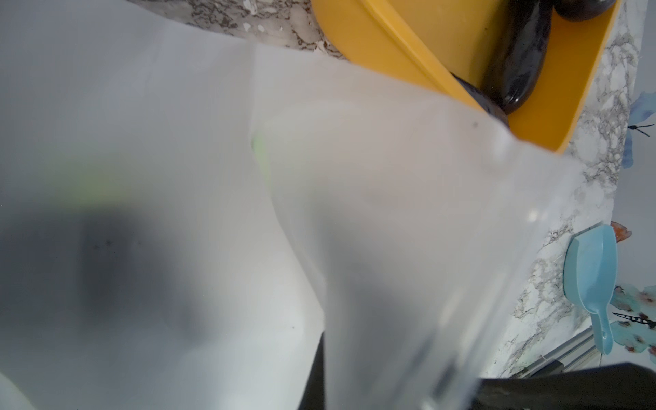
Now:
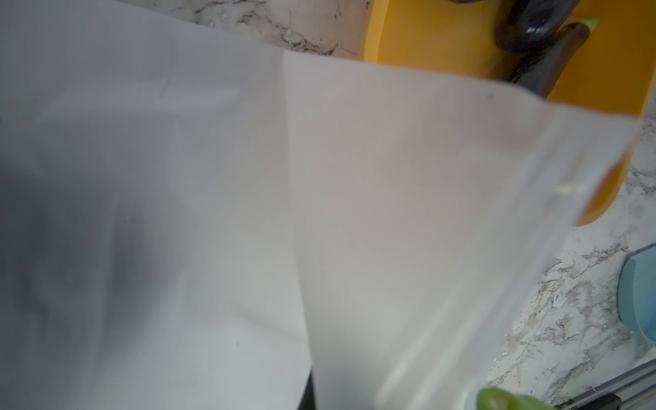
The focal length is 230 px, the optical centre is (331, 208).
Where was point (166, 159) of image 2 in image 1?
[111, 93]
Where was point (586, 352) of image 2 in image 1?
[539, 324]
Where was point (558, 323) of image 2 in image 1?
[518, 298]
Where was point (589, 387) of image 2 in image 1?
[540, 356]
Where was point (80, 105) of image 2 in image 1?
out of view
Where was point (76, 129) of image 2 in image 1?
out of view
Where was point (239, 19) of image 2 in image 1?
out of view
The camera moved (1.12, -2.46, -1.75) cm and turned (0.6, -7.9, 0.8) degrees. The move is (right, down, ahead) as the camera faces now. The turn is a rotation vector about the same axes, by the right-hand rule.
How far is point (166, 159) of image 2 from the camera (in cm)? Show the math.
Match in image 1: (111, 93)
Lens distortion: small
With the camera's turn undone = (111, 93) rotated by (-0.6, 7.9, -0.8) degrees = (164, 111)
Disparity in y = 111 − 159 = -48 px
Pixels from centre = 111 − 208 = -97 px
Depth = (focal length × move down − pixels from centre × move ahead) / disparity = (230 × (-2.46) − (-97) × (-1.75)) / (-48) = (-565.8 − 169.75) / (-48) = -735.55 / (-48) = 15.3 cm
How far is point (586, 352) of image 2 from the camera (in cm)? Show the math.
Match in image 1: (539, 324)
Lens distortion: small, but non-square pixels can throw off triangulation
Estimated depth ≈ 34.6 cm
